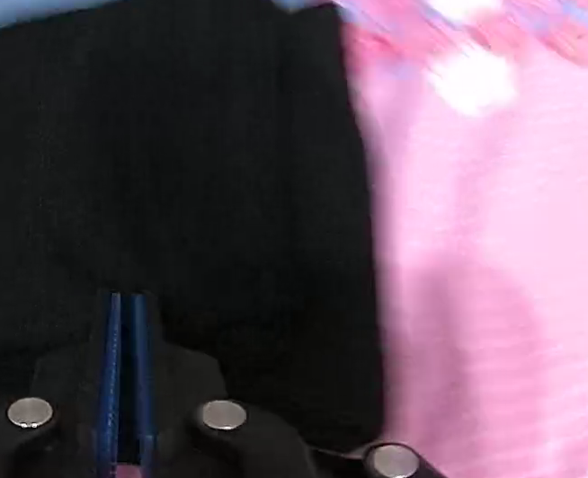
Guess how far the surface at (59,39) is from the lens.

19.3 cm

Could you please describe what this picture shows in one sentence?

A black gripper with blue-lined jaws is positioned over a piece of black fabric, with a pink textile beside it and some blue visible along the top edge.

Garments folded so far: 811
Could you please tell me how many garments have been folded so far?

So far, 811 garments have been folded.

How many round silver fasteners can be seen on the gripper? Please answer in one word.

Three

